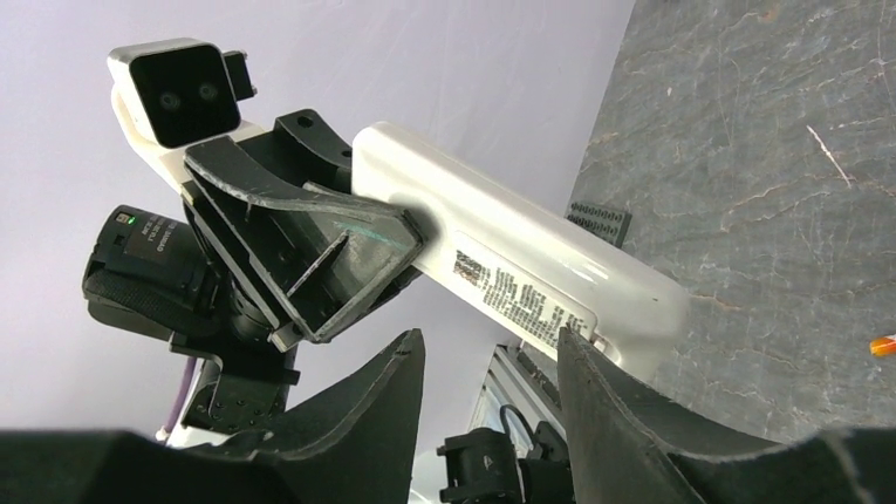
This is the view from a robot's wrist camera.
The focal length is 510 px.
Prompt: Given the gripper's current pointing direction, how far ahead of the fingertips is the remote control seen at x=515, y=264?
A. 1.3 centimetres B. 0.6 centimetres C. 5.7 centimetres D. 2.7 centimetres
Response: D

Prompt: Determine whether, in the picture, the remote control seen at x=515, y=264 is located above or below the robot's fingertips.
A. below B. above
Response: B

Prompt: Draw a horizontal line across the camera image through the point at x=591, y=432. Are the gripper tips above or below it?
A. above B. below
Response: A

